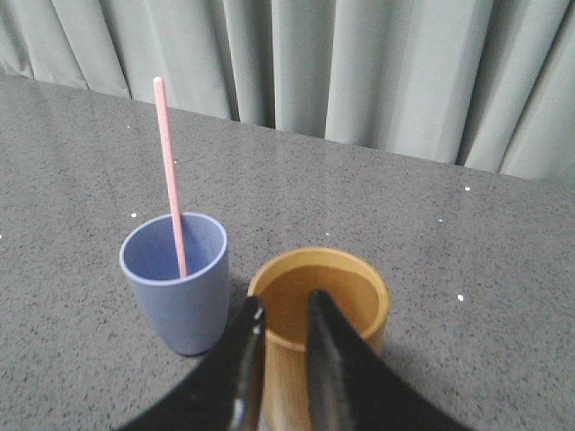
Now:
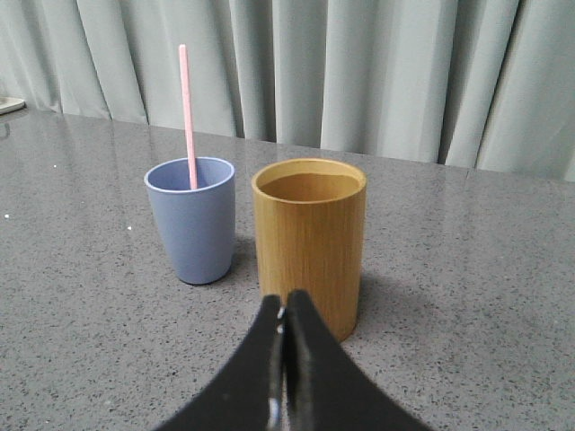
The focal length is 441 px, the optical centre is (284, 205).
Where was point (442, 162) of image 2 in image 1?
[462, 163]
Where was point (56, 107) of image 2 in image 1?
[26, 72]
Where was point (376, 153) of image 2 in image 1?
[388, 148]
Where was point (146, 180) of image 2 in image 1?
[123, 258]
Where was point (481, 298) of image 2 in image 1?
[506, 379]
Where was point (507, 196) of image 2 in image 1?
[534, 218]
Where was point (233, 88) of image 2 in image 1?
[225, 64]
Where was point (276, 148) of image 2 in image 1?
[275, 138]
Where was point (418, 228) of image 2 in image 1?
[435, 267]
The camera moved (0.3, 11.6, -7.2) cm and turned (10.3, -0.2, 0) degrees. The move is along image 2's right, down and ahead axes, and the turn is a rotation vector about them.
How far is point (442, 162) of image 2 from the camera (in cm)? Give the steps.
Same point in image 1: (462, 163)
Lens distortion: small
Without the rotation = (462, 163) rotated by (-10.3, 0.2, 0) degrees = (464, 242)
Disparity in y = 242 - 162 = 80 px
Pixels from centre = 242 - 205 = 37 px
Depth = (focal length * move down - pixels from centre * move ahead) / disparity = (441 * 11.6 - 37 * (-7.2)) / 80 = (5115.6 - (-266.4)) / 80 = 5382 / 80 = 67.3 cm
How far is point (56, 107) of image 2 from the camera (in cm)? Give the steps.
Same point in image 1: (26, 72)
Lens distortion: small
Without the rotation = (26, 72) rotated by (-10.3, 0.2, 0) degrees = (37, 155)
Disparity in y = 155 - 107 = 48 px
Pixels from centre = 155 - 205 = -50 px
Depth = (focal length * move down - pixels from centre * move ahead) / disparity = (441 * 11.6 - (-50) * (-7.2)) / 48 = (5115.6 - 360) / 48 = 4755.6 / 48 = 99.1 cm
